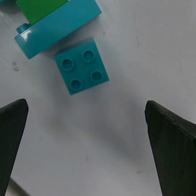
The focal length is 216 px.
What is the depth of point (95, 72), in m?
0.156
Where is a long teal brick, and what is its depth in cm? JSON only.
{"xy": [58, 24], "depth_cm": 15.2}
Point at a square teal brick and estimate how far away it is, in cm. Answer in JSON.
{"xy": [81, 73], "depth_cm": 15.5}
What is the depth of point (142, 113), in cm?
20.8
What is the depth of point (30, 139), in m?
0.211
